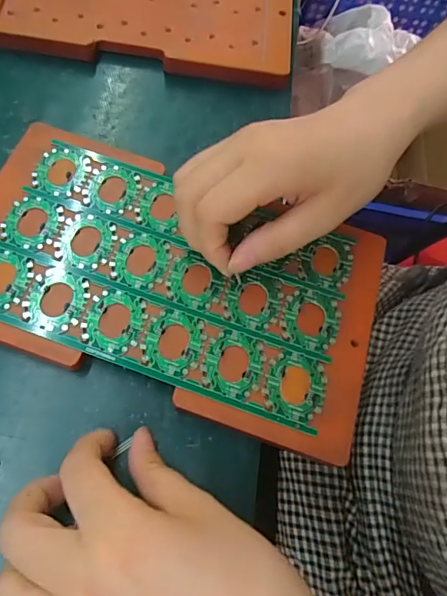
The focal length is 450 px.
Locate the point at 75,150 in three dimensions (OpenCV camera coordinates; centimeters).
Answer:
(-9.5, -9.4, 27.4)

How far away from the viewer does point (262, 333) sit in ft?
0.828

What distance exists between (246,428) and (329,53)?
696 mm

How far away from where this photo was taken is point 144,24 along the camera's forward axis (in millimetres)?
329

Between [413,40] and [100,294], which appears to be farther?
[413,40]

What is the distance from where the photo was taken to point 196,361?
0.240 meters

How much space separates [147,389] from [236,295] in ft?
0.237

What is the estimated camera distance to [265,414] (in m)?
0.236

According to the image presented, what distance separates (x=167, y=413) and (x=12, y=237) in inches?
5.25

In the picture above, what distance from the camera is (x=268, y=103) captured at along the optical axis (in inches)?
13.28

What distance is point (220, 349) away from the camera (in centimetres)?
24.4

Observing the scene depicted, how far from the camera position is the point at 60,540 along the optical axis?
17.3cm

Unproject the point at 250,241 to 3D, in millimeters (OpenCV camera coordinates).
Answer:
(14, -30, 235)

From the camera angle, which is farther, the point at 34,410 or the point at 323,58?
the point at 323,58

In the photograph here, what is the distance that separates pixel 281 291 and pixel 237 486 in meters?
0.108

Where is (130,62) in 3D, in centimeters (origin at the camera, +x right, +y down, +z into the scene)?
(-7.2, -18.3, 33.5)

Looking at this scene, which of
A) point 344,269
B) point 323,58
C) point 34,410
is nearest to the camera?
point 34,410

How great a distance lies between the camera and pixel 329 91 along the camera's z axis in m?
0.807

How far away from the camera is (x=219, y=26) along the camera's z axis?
1.116 ft

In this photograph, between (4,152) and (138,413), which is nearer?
(138,413)

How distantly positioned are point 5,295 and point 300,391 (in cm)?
16.7

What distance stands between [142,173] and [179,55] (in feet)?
0.363

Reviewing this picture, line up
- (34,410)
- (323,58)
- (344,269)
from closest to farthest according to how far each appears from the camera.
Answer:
(34,410), (344,269), (323,58)
